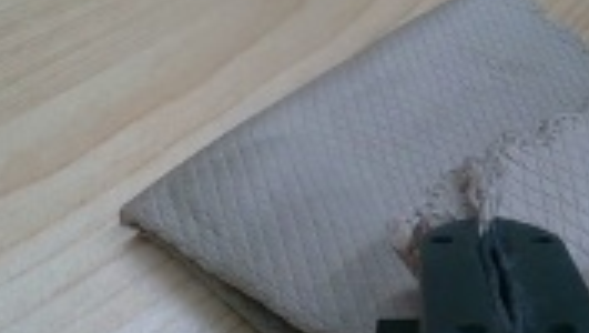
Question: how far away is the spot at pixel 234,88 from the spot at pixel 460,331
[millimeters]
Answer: Approx. 126 millimeters.

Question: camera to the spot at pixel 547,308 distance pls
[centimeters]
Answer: Approx. 7.9 centimeters.

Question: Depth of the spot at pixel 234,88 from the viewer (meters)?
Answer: Approx. 0.193 meters.

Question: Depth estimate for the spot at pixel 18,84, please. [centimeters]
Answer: Approx. 18.9 centimeters.

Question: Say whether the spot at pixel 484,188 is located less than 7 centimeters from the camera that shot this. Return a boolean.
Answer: False

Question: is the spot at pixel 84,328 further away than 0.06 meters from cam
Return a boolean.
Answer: True

